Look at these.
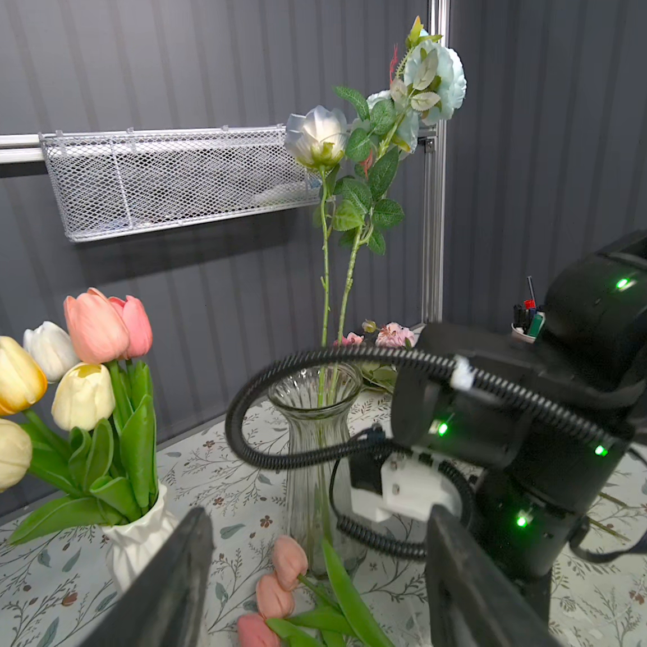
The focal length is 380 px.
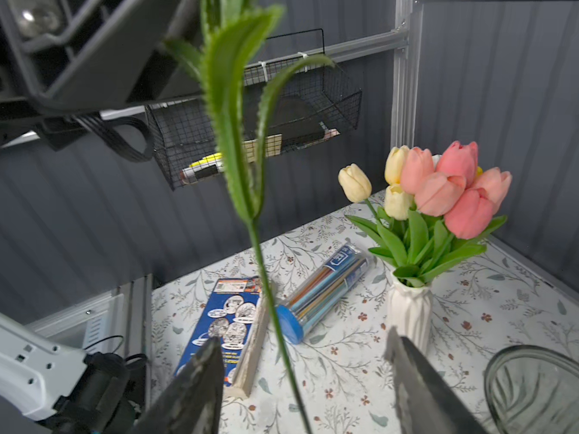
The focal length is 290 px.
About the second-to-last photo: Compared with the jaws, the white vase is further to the left in the image.
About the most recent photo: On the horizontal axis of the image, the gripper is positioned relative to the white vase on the left.
